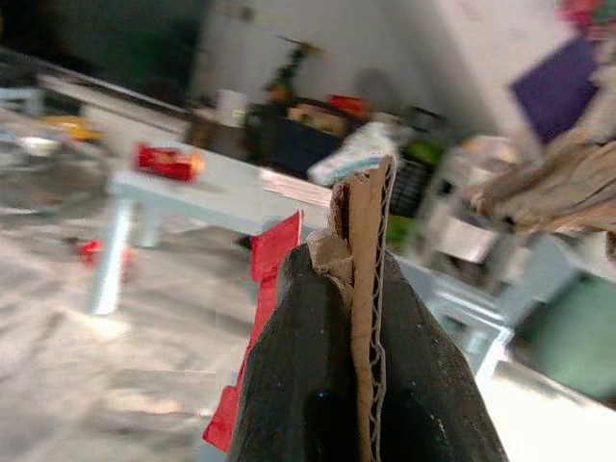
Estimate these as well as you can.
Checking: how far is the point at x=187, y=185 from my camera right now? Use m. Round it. 1.14 m
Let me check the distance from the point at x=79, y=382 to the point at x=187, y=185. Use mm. 586 mm
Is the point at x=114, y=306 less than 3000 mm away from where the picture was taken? yes
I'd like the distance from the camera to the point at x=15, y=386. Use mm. 932 mm
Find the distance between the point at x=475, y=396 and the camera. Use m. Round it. 0.06 m
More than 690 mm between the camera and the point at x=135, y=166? yes
